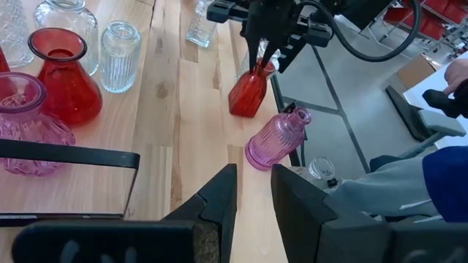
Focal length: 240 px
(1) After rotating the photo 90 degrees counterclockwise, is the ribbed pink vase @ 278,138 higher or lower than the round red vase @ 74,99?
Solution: Higher
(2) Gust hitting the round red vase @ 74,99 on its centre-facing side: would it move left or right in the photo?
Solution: Left
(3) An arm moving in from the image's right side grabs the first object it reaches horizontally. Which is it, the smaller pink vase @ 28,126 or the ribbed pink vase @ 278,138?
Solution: The ribbed pink vase
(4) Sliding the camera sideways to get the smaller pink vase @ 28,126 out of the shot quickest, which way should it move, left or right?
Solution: Right
